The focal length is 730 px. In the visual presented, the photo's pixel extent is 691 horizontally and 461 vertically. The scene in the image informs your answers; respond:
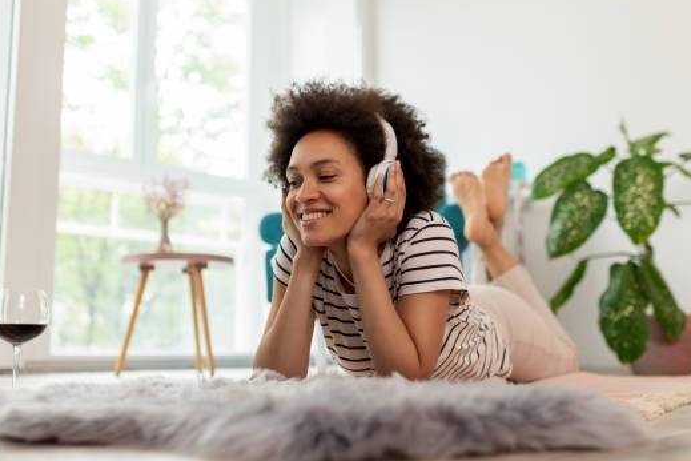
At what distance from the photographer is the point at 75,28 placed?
3.79 meters

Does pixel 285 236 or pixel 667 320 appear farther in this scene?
pixel 667 320

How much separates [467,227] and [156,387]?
1.78 m

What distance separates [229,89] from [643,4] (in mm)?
2351

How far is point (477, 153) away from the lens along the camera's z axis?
153 inches

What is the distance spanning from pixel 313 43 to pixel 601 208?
2.43 metres

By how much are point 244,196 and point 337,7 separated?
1.33 m

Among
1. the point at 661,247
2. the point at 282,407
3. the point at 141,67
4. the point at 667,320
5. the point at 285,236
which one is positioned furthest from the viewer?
the point at 141,67

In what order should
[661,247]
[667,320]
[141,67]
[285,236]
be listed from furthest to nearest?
[141,67]
[661,247]
[667,320]
[285,236]

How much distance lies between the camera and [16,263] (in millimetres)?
2907

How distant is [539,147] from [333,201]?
8.29 feet

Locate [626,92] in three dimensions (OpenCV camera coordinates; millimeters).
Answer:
(1289, -632, 3375)

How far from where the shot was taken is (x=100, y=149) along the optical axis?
3815 millimetres

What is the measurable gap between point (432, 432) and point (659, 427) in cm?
50

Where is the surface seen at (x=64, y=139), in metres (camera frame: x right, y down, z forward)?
(-1.43, -0.46, 3.69)

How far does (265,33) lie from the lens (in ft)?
15.3

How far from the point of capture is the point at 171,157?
4.10 metres

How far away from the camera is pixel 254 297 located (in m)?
4.38

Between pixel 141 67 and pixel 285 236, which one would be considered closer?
pixel 285 236

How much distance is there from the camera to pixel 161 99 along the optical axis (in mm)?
4096

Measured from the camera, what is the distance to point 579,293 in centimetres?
339

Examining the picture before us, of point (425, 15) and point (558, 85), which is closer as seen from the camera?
point (558, 85)

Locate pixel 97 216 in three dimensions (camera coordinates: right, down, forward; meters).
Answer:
(-1.30, -0.07, 3.79)
